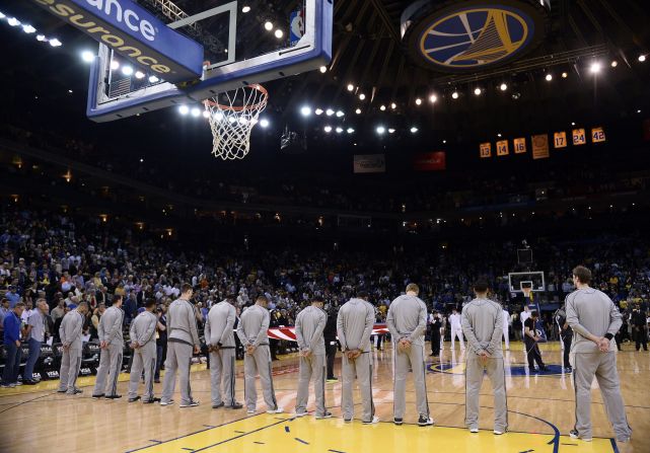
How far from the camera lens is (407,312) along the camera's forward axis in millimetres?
7070

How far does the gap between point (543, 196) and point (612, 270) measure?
8623 mm

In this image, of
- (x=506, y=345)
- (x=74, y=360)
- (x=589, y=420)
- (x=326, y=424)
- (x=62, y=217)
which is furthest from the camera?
(x=62, y=217)

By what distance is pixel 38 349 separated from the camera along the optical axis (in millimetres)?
11430

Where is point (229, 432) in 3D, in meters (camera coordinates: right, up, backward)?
(-1.23, -2.65, -6.49)

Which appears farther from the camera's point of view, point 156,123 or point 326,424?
point 156,123

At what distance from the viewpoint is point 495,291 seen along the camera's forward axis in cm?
2889

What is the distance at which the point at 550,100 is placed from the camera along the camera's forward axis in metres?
30.6

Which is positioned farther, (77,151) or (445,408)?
(77,151)

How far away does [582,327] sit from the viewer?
5898mm

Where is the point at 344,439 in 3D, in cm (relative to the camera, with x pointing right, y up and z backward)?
(23, -253, -598)

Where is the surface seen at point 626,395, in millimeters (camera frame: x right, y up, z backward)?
(5172, -2908, -8648)

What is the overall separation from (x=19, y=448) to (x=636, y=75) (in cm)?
2819

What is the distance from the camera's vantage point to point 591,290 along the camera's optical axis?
20.0 ft

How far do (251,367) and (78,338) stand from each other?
4266 mm

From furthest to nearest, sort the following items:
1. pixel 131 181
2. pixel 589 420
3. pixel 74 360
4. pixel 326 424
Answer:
pixel 131 181 → pixel 74 360 → pixel 326 424 → pixel 589 420

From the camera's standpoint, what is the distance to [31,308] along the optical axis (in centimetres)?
1303

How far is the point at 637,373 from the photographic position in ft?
37.9

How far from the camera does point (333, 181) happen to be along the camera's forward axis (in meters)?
39.2

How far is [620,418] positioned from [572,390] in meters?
4.08

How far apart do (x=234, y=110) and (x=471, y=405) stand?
759cm

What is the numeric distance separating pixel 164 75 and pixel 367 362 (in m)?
4.59

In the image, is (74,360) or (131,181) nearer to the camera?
(74,360)
